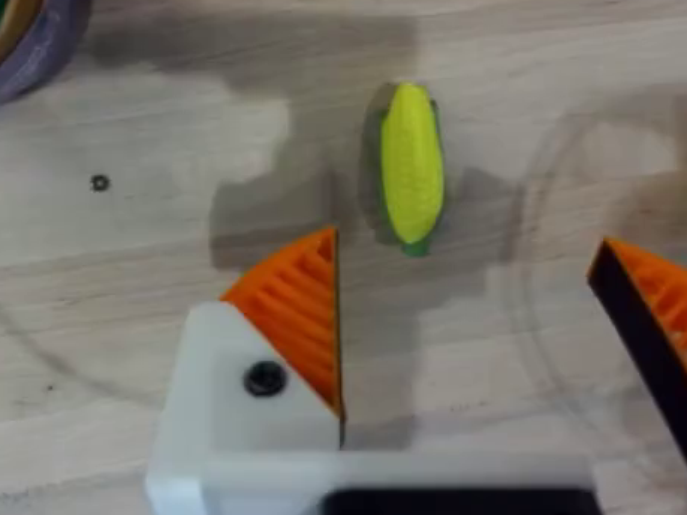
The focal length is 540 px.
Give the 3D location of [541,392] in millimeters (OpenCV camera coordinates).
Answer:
(131, 90, 362)

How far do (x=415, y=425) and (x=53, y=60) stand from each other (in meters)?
0.29

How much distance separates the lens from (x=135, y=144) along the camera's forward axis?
30.1 cm

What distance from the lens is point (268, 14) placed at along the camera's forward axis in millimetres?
305

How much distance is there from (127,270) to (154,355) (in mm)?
52

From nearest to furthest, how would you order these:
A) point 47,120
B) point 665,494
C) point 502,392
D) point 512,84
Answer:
point 47,120, point 512,84, point 502,392, point 665,494

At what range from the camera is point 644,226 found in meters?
0.36

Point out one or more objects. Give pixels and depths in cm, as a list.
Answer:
- corn (410, 163): 30.0 cm

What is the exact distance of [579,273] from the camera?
35.4 centimetres

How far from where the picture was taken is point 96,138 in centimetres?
29.7

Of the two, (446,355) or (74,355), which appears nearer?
(74,355)

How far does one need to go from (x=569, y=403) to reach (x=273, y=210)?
9.26 inches

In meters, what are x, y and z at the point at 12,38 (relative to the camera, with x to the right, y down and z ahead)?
(-0.125, -0.083, 0.205)

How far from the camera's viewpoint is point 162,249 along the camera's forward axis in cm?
31.0

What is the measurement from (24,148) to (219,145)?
4.05 inches

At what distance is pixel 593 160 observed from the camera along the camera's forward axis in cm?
34.5

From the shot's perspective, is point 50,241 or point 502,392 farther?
point 502,392

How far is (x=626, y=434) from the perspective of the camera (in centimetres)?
37.7
